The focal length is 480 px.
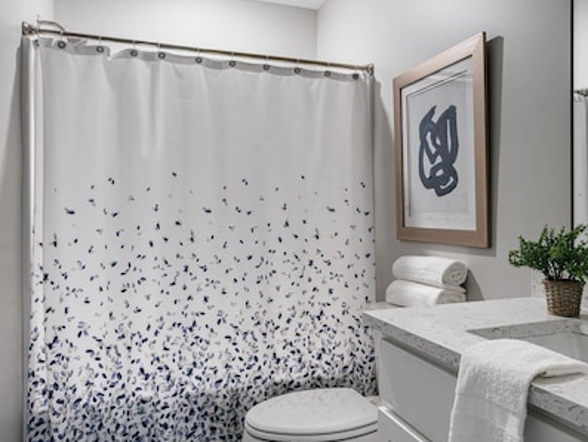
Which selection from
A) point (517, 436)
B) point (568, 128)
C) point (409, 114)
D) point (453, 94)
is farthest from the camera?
point (409, 114)

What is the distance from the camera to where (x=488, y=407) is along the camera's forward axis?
762 millimetres

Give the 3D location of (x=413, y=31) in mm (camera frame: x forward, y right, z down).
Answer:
(2039, 517, -811)

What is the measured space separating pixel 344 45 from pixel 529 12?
4.80ft

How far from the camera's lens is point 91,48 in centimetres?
203

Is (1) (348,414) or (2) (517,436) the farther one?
(1) (348,414)

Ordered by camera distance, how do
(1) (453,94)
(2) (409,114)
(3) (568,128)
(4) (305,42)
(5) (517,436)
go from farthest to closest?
(4) (305,42) > (2) (409,114) > (1) (453,94) > (3) (568,128) > (5) (517,436)

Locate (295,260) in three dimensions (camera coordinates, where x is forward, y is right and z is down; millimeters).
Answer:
(2267, 11, 182)

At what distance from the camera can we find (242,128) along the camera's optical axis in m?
2.21

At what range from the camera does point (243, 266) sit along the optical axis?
86.6 inches

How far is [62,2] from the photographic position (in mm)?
2747

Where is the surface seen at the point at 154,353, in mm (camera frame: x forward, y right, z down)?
(2086, -579, 556)

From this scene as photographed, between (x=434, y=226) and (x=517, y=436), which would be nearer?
(x=517, y=436)

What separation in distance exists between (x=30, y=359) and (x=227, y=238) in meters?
0.88

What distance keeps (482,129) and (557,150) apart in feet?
1.03

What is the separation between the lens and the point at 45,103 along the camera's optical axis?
6.49 ft

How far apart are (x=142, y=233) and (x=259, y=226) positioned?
498 millimetres

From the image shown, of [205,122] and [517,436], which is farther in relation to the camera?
[205,122]

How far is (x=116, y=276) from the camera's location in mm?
2046

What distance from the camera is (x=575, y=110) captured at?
1.26m

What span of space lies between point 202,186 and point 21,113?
2.41 feet

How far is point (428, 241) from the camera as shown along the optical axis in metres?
1.97

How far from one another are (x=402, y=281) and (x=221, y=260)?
2.61 feet
